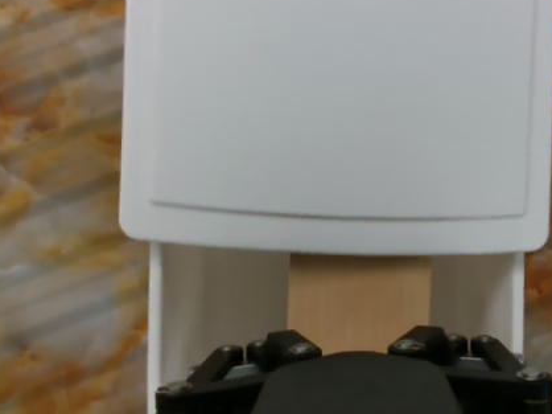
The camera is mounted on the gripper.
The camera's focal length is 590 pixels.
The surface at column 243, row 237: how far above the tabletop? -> 19.9 cm
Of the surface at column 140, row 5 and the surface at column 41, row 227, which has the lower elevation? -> The surface at column 41, row 227
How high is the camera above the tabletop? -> 43.2 cm
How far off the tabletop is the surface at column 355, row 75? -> 20.0 cm
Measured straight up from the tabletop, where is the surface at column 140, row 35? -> 19.9 cm
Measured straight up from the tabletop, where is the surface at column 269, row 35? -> 20.1 cm
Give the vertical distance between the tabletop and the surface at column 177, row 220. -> 19.9 cm
